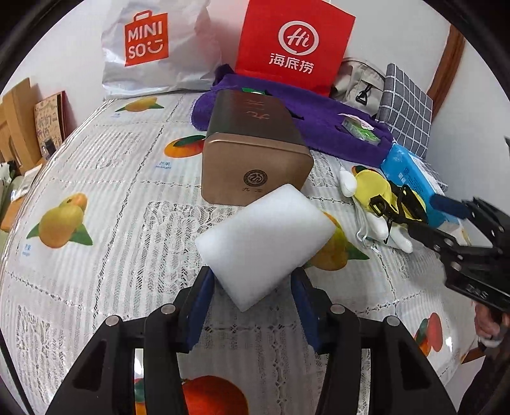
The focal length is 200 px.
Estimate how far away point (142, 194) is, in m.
0.154
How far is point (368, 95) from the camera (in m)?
0.356
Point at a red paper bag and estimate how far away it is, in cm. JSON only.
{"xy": [305, 56], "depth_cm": 29.2}
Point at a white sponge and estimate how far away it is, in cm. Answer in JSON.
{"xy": [250, 251], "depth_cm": 11.2}
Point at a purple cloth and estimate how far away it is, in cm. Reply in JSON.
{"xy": [323, 133], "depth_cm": 23.5}
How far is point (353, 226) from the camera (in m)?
0.185
